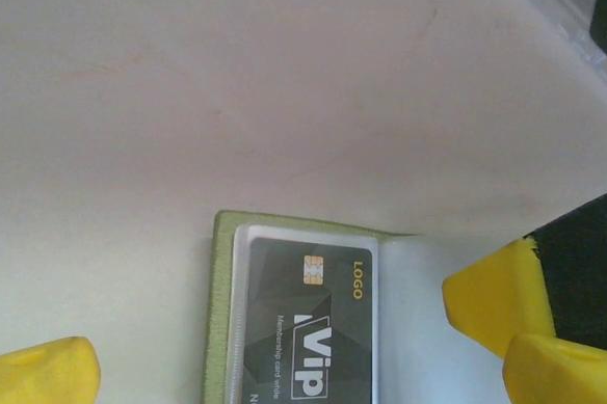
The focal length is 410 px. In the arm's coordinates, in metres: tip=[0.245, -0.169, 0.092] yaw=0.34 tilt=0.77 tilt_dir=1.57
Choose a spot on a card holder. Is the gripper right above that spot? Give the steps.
Card holder: pixel (211, 352)
Spot straight below the gripper: (251, 342)
Error right in the picture: about -0.013 m
Error up in the picture: about -0.004 m
Picture right, in the arm's axes = (cos(yaw), sin(yaw)) = (cos(0.34), sin(0.34)) = (0.943, 0.333)
Picture up, in the arm's axes = (-sin(yaw), cos(yaw)) = (-0.333, 0.943)
Move = error right * picture right + error up * picture up = -0.013 * (0.943, 0.333) + (-0.004) * (-0.333, 0.943) = (-0.011, -0.008) m
New position = tip + move = (0.245, -0.169) + (-0.011, -0.008) = (0.234, -0.177) m
Length of the move = sqrt((-0.011)^2 + (-0.008)^2) = 0.014 m
Lined up (within 0.02 m)? 0.014 < 0.02, so yes
